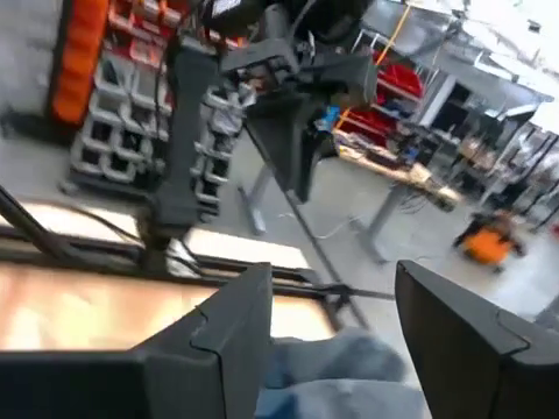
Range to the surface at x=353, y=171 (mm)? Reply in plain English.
The camera sees the surface at x=353, y=171 at a depth of 5043 mm.

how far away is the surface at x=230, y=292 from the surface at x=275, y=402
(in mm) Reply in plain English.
As the crow flies, the surface at x=275, y=402 to the surface at x=230, y=292 is 349 mm.

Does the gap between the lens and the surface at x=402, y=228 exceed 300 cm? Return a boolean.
true

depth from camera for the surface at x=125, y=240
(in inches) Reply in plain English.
The surface at x=125, y=240 is at a depth of 28.4 in.

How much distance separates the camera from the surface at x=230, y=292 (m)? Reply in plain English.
Relative to the camera, the surface at x=230, y=292 sits at a depth of 0.082 m.

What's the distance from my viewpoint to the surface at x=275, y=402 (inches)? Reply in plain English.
The surface at x=275, y=402 has a depth from the camera of 15.0 in.

